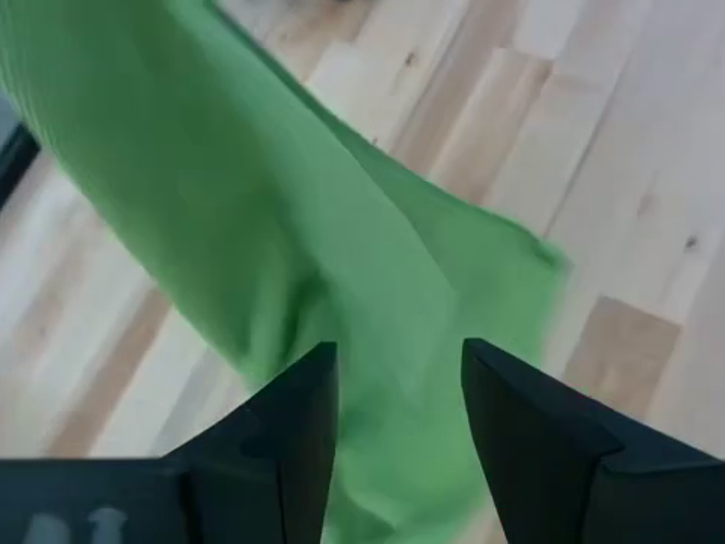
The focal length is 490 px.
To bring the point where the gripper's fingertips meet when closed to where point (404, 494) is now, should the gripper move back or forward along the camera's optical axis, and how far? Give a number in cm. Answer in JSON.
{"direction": "forward", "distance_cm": 17.5}

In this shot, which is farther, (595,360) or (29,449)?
(29,449)

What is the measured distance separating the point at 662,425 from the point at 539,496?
0.242 m

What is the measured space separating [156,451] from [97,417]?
0.194 ft

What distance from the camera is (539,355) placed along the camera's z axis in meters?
0.291

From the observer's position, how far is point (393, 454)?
29.2cm

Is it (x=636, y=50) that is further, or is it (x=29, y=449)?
(x=29, y=449)

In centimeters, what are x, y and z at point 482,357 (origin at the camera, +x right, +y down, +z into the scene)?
(2.3, 1.6, 9.5)

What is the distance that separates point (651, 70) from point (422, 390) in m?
0.259

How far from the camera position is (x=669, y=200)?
0.299 m

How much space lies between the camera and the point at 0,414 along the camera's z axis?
0.379 metres

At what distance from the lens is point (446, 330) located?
1.013 ft

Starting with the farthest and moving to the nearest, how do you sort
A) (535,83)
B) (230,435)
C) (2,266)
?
(2,266)
(535,83)
(230,435)

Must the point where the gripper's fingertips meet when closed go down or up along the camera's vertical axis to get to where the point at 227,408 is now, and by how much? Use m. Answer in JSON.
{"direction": "down", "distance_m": 0.074}

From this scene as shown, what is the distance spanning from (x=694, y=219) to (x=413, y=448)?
0.705ft

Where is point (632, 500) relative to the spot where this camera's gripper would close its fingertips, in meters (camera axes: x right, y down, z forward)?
(0.020, 0.004, -0.059)

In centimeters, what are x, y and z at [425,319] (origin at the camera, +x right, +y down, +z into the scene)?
(3.9, 3.0, 31.0)

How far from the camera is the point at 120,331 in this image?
37.3cm

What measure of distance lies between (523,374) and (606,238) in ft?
0.824

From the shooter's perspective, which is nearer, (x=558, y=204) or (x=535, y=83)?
(x=558, y=204)

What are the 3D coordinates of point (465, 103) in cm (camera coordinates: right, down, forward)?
(7.4, -12.1, 35.5)

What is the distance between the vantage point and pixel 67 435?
1.174 ft

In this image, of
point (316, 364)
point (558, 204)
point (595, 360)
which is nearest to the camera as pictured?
point (316, 364)

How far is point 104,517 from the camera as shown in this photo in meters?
0.036

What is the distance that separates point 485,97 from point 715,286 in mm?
189

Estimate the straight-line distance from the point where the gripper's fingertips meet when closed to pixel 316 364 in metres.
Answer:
0.025

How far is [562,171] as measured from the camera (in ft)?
1.055
